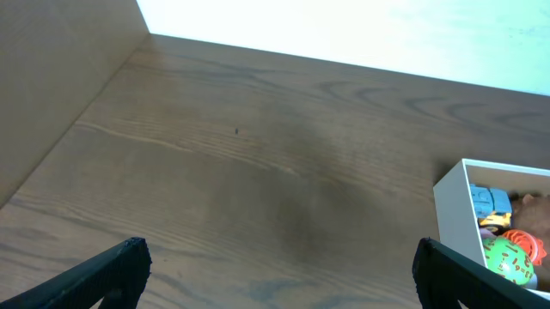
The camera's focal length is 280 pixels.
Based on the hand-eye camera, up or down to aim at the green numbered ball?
down
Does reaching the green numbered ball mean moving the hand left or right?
right
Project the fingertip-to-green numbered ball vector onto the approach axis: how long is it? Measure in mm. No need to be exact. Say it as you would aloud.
one hundred ninety millimetres
